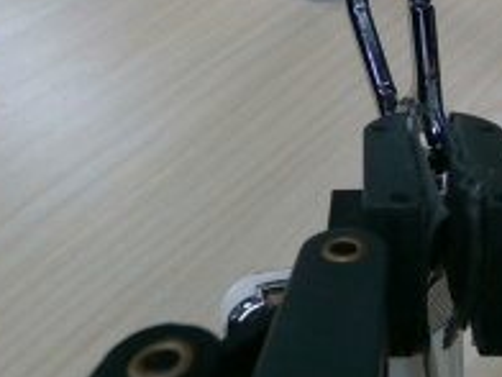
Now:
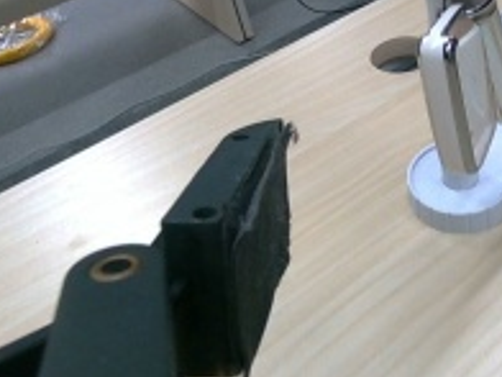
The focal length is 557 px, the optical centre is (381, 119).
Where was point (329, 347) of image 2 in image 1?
[202, 99]
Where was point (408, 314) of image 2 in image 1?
[278, 68]
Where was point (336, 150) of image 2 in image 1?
out of view
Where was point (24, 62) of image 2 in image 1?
out of view
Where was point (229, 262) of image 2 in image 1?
on the gripper
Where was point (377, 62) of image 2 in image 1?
out of view
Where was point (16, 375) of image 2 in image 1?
on the gripper
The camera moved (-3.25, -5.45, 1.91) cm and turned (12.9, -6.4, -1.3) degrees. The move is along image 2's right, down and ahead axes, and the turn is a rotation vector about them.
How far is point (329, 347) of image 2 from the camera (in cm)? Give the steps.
Same point in image 1: (202, 99)
Lens distortion: small
Without the rotation = (202, 99) rotated by (-12.9, 6.4, 1.3) degrees = (265, 221)
Parallax in y = 221 - 347 = -126 px
Pixels from centre = 221 - 119 = 102 px
Depth = (focal length * move down - pixels from centre * move ahead) / parallax = (557 * (-5.45) - 102 * 1.91) / (-126) = (-3035.65 - 194.82) / (-126) = -3230.47 / (-126) = 25.6 cm
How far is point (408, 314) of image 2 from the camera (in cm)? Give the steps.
Same point in image 1: (278, 68)
Lens distortion: small
Without the rotation = (278, 68) rotated by (-12.9, 6.4, 1.3) degrees = (341, 192)
Parallax in y = 192 - 314 = -122 px
Pixels from centre = 192 - 119 = 73 px
Depth = (focal length * move down - pixels from centre * move ahead) / parallax = (557 * (-5.45) - 73 * 1.91) / (-122) = (-3035.65 - 139.43) / (-122) = -3175.08 / (-122) = 26.0 cm
